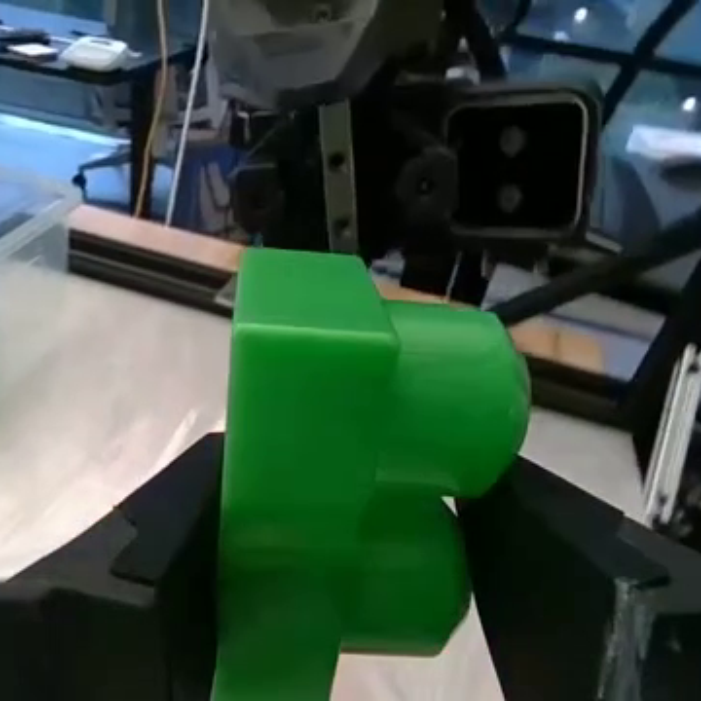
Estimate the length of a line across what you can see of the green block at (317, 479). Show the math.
Physical size ~ 3.6 cm
Endpoints: (222, 473), (486, 491)
Size in pixels = sqrt((486 - 222)**2 + (491 - 473)**2) = 265 px
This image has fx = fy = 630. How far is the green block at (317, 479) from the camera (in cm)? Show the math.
Depth = focal length * physical size / size in pixels = 630 * 3.6 / 265 = 8.6 cm
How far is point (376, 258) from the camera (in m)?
0.209
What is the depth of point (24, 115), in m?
3.606
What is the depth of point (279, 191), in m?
0.197
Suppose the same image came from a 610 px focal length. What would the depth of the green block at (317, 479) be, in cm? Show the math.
Depth = focal length * physical size / size in pixels = 610 * 3.6 / 265 = 8.3 cm
